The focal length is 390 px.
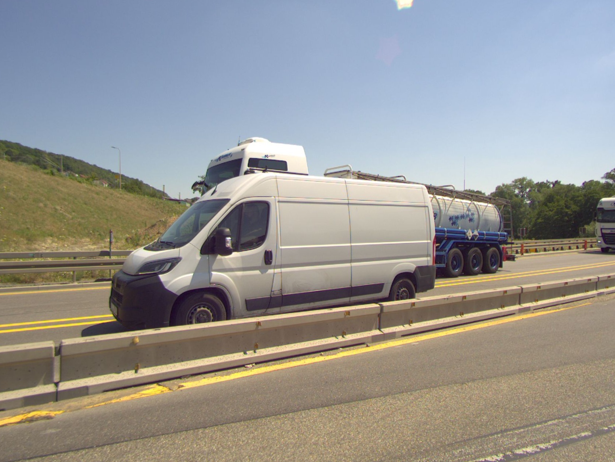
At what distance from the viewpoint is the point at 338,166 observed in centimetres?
1285

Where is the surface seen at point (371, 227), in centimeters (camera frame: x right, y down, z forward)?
(115, -7, 708)

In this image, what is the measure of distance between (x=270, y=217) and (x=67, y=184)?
1869 inches

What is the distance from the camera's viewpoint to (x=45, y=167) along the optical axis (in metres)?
44.7

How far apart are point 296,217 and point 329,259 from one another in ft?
3.05

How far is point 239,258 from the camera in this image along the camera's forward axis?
5.56 metres

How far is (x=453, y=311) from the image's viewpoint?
681cm

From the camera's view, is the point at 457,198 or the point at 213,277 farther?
the point at 457,198

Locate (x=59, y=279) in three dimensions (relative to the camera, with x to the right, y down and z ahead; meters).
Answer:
(-7.36, 1.39, 11.32)

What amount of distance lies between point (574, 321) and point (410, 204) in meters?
3.38

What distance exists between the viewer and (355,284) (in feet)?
22.3

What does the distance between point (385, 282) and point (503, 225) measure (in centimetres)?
1208

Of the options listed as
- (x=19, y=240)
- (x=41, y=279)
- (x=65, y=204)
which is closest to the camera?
(x=41, y=279)

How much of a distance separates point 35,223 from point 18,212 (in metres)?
1.23

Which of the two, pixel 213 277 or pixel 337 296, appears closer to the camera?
pixel 213 277

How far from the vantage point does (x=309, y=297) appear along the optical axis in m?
6.26

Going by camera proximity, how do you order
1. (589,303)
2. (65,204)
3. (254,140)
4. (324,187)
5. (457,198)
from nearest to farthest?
(324,187)
(589,303)
(254,140)
(457,198)
(65,204)

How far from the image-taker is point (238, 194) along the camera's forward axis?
6407 mm

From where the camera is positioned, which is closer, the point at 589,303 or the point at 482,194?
the point at 589,303

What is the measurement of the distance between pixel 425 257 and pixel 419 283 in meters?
0.51

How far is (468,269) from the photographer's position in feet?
50.0

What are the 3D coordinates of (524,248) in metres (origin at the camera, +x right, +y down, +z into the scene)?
(14.91, 1.13, 27.45)

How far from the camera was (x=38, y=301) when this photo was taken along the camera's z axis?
26.3ft
